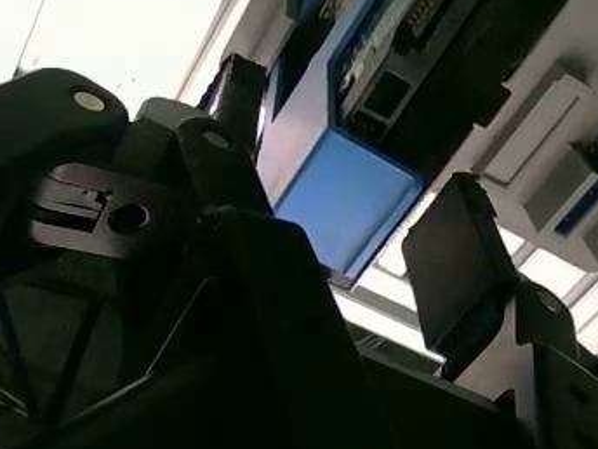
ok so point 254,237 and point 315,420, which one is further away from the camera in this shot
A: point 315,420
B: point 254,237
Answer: B
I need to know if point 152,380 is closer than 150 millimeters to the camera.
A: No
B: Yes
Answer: B
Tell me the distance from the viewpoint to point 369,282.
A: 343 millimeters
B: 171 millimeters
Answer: A
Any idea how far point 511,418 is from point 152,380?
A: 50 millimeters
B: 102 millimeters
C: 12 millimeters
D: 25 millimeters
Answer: A
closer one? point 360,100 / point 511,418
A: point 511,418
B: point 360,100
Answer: A
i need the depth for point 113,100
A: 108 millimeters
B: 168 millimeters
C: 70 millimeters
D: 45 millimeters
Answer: A
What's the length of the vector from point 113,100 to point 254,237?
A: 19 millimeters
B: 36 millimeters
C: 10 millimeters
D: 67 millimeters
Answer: B
